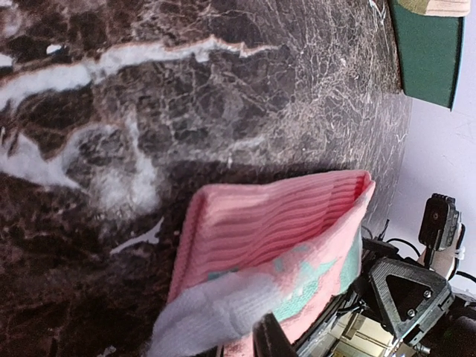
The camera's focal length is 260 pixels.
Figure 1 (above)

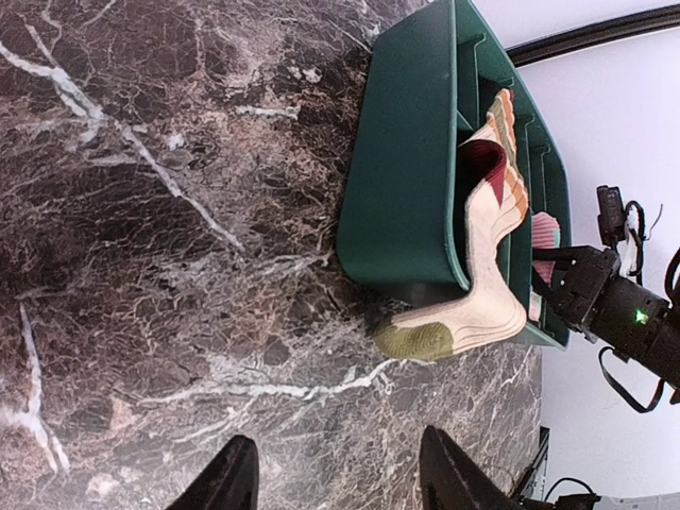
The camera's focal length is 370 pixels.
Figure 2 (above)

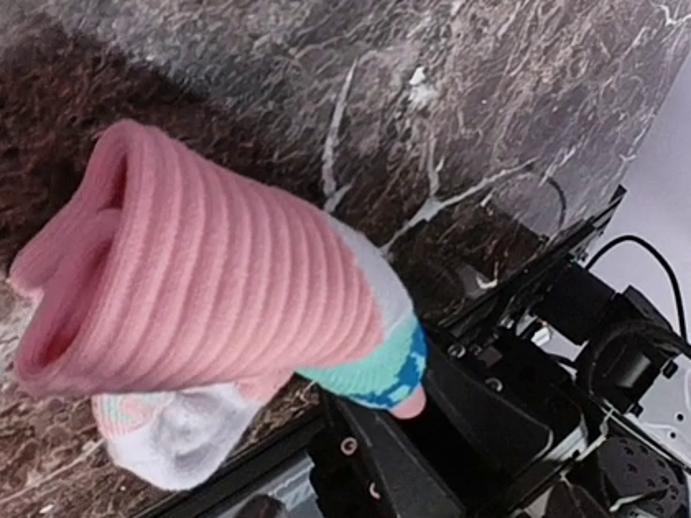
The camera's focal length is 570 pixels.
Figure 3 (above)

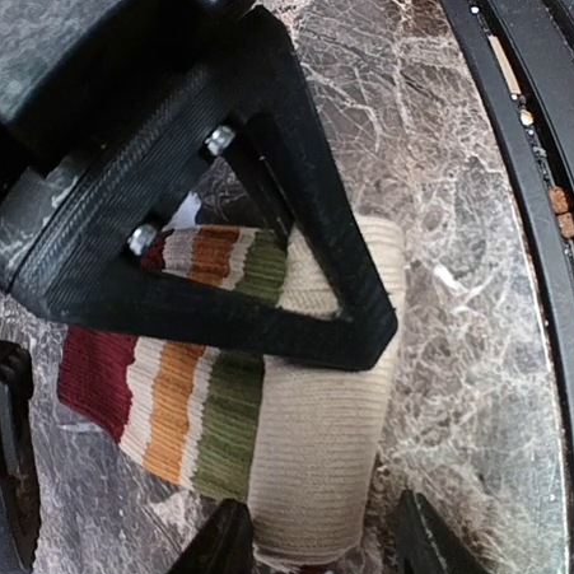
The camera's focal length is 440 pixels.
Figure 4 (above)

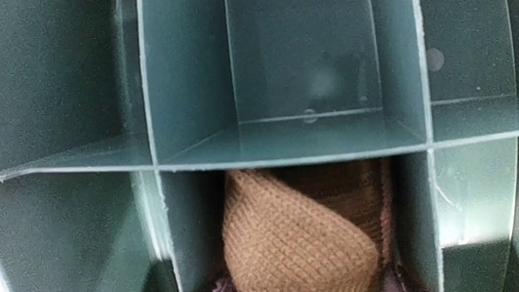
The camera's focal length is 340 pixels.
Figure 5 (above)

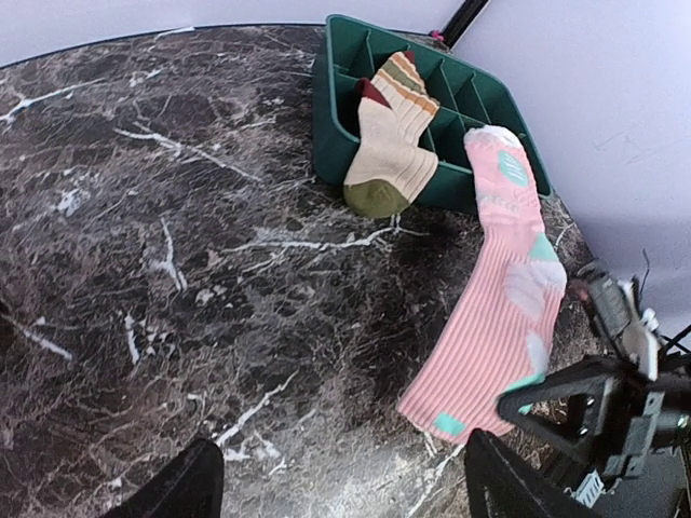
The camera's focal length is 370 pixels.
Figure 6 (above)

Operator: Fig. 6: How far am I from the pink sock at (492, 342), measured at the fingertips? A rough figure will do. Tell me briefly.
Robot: 18 cm away.
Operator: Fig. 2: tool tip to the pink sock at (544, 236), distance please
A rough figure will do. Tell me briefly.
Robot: 31 cm in a straight line.
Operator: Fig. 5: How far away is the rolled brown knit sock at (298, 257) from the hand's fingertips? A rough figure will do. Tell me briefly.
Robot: About 2 cm from the rolled brown knit sock at (298, 257).
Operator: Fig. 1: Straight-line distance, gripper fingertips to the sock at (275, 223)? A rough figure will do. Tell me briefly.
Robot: Looks like 4 cm.
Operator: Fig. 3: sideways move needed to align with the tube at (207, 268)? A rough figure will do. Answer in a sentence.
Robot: My estimate is 3 cm left.
